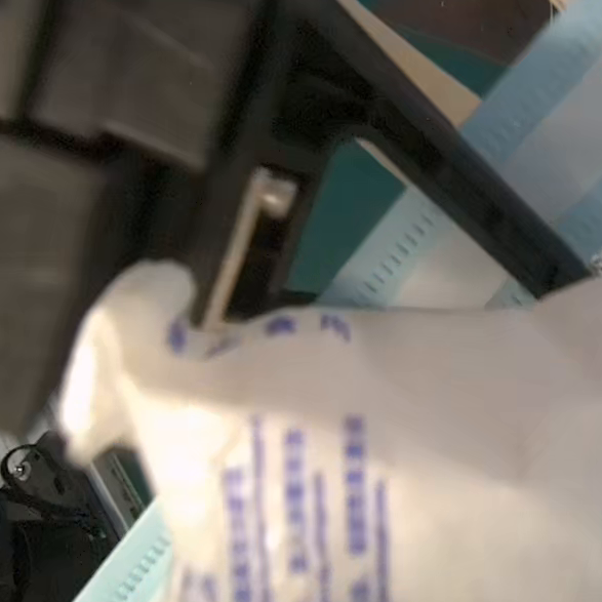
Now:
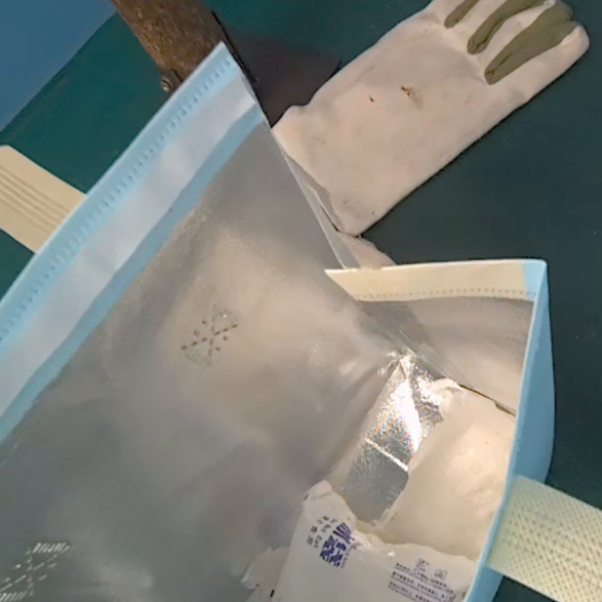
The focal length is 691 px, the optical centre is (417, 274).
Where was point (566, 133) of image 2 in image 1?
out of view
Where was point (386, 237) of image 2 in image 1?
out of view
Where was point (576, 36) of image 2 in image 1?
out of view
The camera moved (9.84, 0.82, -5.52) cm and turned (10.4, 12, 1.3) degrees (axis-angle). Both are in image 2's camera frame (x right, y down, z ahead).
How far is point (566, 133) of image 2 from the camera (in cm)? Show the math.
Match in image 1: out of view, so can't triangulate
Depth by eye ≈ 51.5 cm
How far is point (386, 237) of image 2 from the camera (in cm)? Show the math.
Match in image 1: out of view, so can't triangulate
Depth by eye ≈ 50.9 cm
